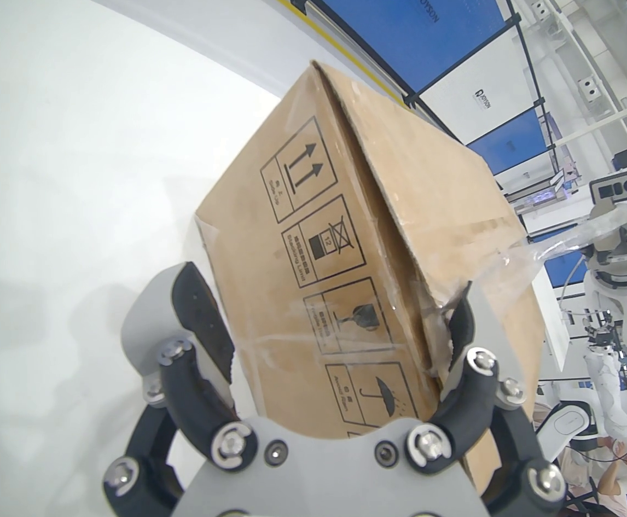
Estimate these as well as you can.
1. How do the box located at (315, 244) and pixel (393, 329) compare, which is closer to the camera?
pixel (393, 329)
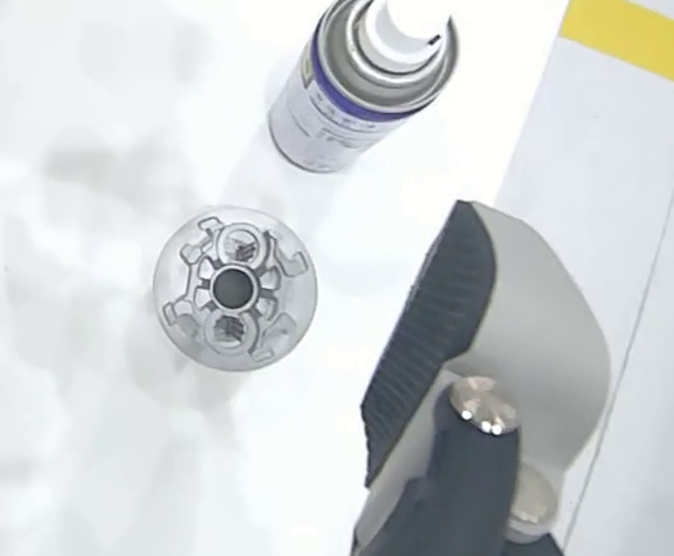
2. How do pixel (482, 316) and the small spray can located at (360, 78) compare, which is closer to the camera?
pixel (482, 316)
